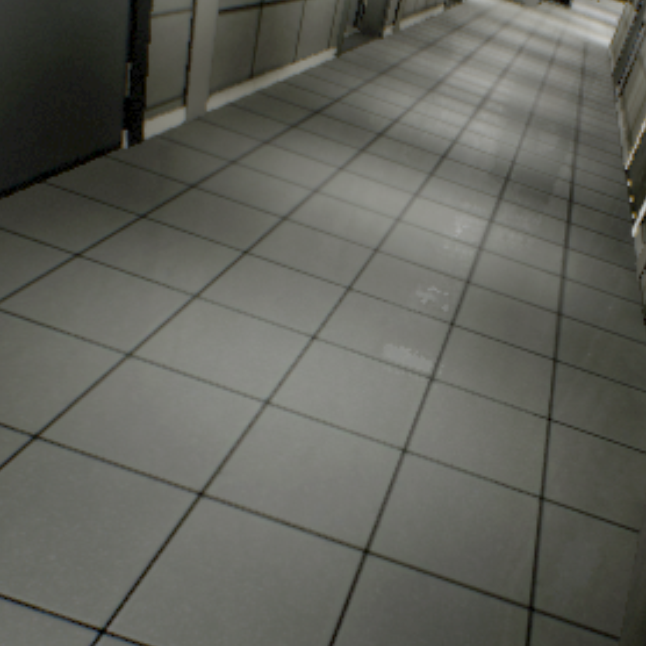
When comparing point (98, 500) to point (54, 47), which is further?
point (54, 47)

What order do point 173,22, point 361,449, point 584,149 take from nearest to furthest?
1. point 361,449
2. point 173,22
3. point 584,149

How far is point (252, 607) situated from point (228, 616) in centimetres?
6

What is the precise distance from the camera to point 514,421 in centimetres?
280

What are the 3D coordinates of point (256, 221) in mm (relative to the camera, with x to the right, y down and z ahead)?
(-300, -492, 3864)

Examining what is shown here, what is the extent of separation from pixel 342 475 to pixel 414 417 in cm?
46

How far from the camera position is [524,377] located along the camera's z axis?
10.2ft

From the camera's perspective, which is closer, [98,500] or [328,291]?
[98,500]

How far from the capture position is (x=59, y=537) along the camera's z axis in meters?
1.98

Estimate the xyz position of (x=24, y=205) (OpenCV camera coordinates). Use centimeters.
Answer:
(-124, -49, 349)

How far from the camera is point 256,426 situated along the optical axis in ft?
8.19

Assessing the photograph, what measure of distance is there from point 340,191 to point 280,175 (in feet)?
1.17

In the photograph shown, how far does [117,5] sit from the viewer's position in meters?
3.81

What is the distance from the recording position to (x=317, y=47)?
6943 millimetres

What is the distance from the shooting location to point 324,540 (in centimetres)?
211

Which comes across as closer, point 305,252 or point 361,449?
point 361,449

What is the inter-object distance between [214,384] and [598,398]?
161cm

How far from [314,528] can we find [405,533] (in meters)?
0.27

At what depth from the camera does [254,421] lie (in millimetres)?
2516

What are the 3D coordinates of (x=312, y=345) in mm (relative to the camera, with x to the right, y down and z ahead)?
(-23, 95, 2987)

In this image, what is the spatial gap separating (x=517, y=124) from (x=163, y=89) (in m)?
3.78

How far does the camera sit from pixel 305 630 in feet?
6.05

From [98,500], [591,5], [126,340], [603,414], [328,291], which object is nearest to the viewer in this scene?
[98,500]
